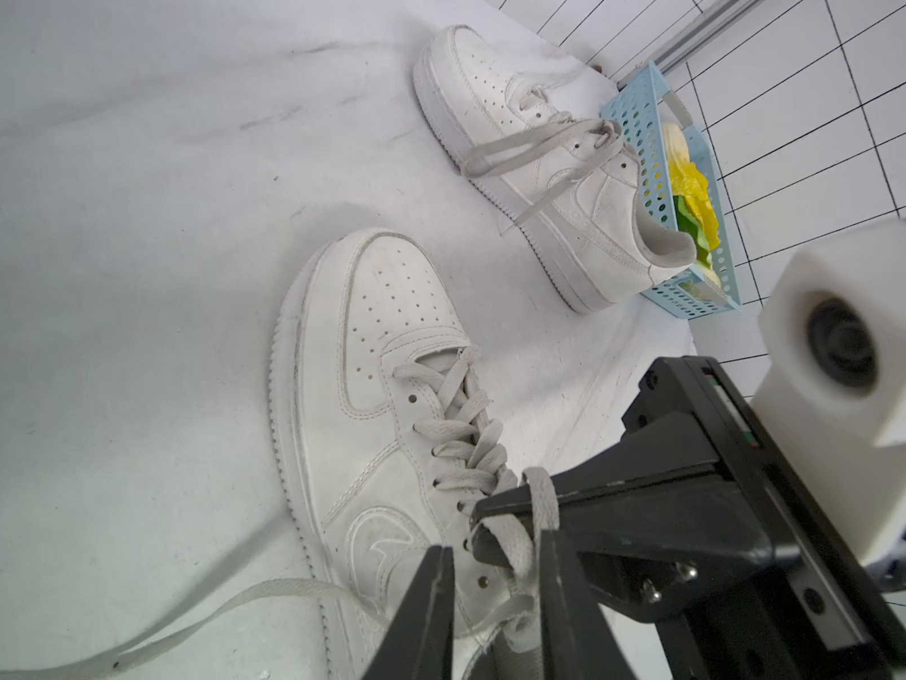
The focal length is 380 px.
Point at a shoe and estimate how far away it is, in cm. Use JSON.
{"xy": [556, 168], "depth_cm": 30.7}
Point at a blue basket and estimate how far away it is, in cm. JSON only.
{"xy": [692, 296], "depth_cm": 48.7}
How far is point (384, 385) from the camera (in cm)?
17.7
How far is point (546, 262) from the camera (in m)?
0.37
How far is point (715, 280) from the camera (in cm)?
49.1
